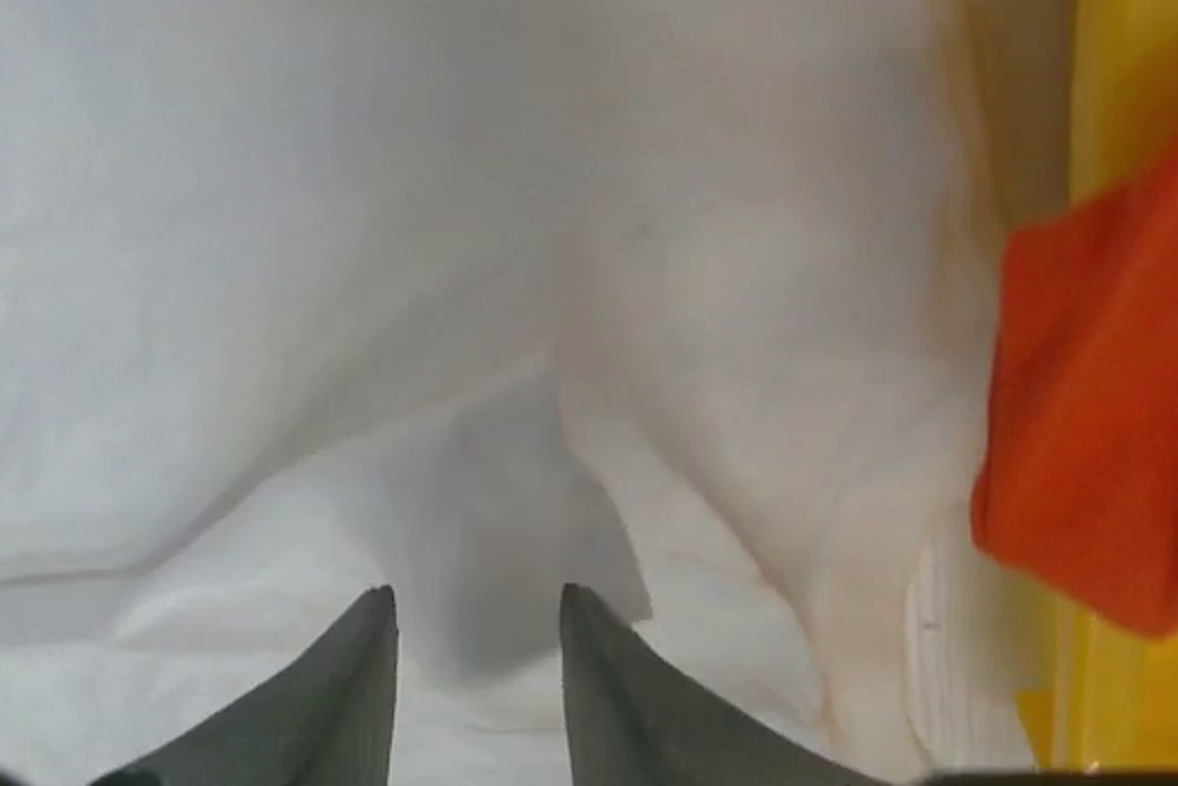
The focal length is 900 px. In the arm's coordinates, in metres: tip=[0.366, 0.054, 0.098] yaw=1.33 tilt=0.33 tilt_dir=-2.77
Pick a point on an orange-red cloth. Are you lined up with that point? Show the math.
Orange-red cloth: at (1105, 399)
Going straight down, the gripper lands at: (547, 374)
Offset right in the picture ≈ 0.087 m
Offset up in the picture ≈ 0.041 m (measured parallel to the ground, though from here the point appears below the landing spot)
Picture right, in the arm's axes = (cos(yaw), sin(yaw)) = (cos(1.33), sin(1.33)) = (0.238, 0.971)
Picture up, in the arm's axes = (-sin(yaw), cos(yaw)) = (-0.971, 0.238)
Move = offset right * picture right + offset up * picture up = 0.087 * (0.238, 0.971) + 0.041 * (-0.971, 0.238) = (-0.019, 0.094) m
Target = tip + move = (0.366, 0.054) + (-0.019, 0.094) = (0.347, 0.148) m
Length of the move = sqrt((-0.019)^2 + 0.094^2) = 0.096 m
Lined up (within 0.02 m)? 0.096 >= 0.02, so no
